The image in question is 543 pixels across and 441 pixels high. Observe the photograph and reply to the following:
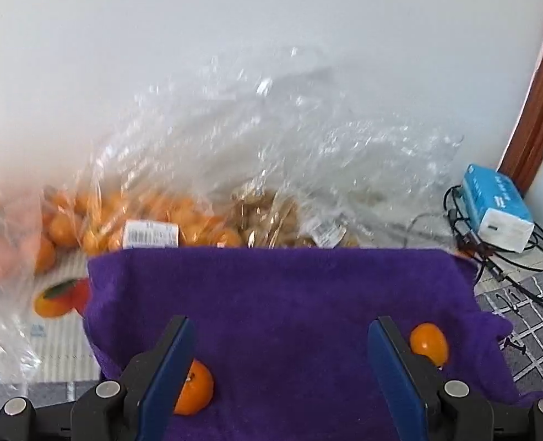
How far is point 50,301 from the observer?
0.863 feet

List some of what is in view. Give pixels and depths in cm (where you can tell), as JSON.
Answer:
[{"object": "oval orange", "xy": [429, 343], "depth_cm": 25.1}, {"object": "purple towel", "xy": [288, 321], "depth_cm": 28.0}, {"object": "round orange", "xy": [193, 387]}]

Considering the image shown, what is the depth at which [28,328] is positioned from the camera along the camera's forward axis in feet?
0.771

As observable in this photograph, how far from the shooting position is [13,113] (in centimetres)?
28.8

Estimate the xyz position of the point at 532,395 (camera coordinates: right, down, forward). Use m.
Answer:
(0.222, 0.147, 0.195)

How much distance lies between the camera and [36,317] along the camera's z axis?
0.246 meters

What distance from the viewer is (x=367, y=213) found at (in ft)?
1.190

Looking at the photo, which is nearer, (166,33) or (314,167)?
(166,33)

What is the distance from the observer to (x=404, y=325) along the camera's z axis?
0.286 meters

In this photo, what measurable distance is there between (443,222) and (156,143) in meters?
0.373

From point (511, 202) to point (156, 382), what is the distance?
491 mm

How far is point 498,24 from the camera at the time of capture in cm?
37.9

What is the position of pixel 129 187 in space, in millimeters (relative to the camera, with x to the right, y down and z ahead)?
(-145, -35, 324)

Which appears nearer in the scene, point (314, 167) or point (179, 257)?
point (179, 257)

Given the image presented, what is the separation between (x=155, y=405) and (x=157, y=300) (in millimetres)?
214

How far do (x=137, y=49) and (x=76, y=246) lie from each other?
21.8 centimetres

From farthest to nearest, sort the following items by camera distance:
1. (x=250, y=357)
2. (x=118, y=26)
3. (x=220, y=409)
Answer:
(x=118, y=26)
(x=250, y=357)
(x=220, y=409)

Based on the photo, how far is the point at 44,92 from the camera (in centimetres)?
29.1
